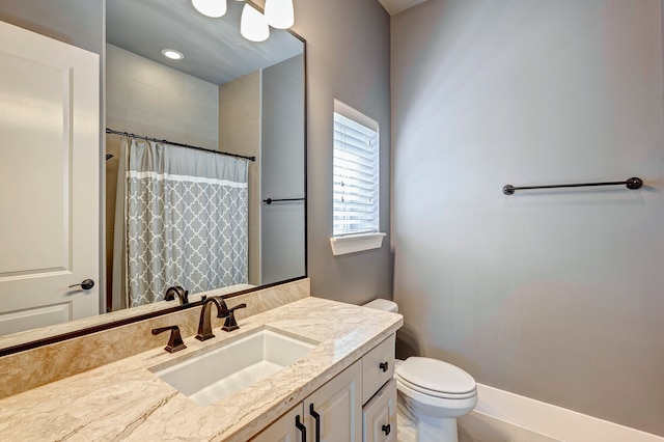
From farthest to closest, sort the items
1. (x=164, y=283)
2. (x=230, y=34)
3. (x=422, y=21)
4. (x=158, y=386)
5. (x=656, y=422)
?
(x=422, y=21) → (x=656, y=422) → (x=230, y=34) → (x=164, y=283) → (x=158, y=386)

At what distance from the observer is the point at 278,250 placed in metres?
1.46

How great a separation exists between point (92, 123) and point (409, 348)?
2.30 meters

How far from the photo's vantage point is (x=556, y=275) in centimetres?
174

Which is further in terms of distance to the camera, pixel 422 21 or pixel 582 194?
pixel 422 21

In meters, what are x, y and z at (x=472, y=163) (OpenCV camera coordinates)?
(0.95, -0.39, 1.99)

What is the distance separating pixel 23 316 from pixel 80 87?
0.62 m

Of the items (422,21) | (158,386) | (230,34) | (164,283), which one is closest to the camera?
(158,386)

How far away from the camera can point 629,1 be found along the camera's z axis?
157cm

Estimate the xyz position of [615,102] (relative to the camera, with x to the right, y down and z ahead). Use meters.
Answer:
(1.54, -0.65, 1.59)

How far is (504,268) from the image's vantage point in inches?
74.2

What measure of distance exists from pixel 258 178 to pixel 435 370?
1.39 meters

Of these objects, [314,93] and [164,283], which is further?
[314,93]

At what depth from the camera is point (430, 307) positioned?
2.16m

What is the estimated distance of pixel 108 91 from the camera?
87 centimetres

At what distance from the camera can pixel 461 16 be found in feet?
6.63

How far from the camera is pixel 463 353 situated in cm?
203

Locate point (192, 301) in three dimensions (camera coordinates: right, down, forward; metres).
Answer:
(-0.51, 0.29, 1.08)

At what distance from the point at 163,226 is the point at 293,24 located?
1.12 metres

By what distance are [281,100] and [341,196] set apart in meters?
0.65

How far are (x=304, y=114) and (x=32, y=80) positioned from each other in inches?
40.3

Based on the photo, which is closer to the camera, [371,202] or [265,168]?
[265,168]

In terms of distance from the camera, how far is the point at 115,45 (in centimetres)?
89
